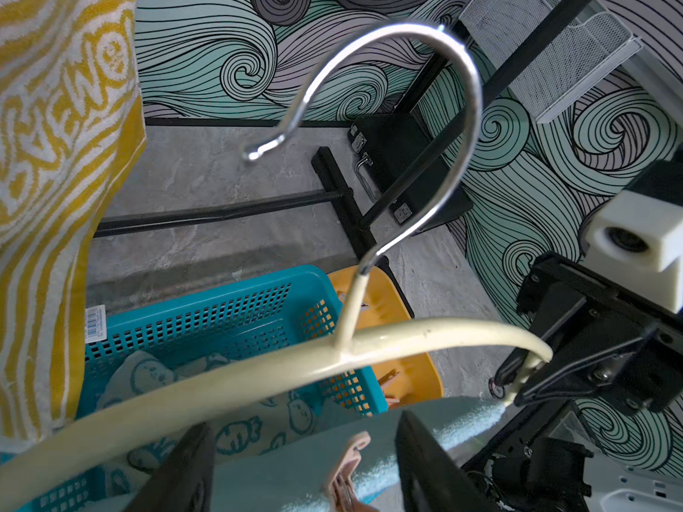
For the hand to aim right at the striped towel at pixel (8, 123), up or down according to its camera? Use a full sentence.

In this camera frame, the fingers aim at the striped towel once they move up.

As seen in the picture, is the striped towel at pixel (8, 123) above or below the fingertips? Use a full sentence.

In the picture, the striped towel at pixel (8, 123) is above the fingertips.

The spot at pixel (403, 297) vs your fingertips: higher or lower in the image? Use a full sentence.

The spot at pixel (403, 297) is higher in the image.

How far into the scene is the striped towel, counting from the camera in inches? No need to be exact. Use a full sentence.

Measured from the camera, the striped towel is 6 in away.

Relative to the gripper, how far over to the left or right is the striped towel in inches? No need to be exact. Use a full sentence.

The left/right gap between the gripper fingers and the striped towel measures 6 in left.

